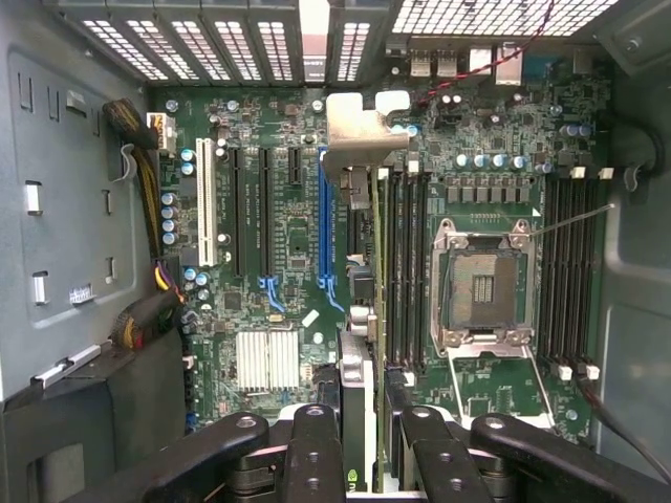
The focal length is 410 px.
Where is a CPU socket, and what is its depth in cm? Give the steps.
Location: (482, 283)
Endpoints: (482, 233), (482, 344)
Size in the image = 344 − 233 = 111 px
Physical size ≈ 8.1 cm
Depth = focal length × physical size ÷ size in the image = 410 × 8.1 ÷ 111 = 29.9 cm
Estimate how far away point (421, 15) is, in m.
0.226
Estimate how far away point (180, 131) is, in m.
0.283
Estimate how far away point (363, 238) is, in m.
0.294
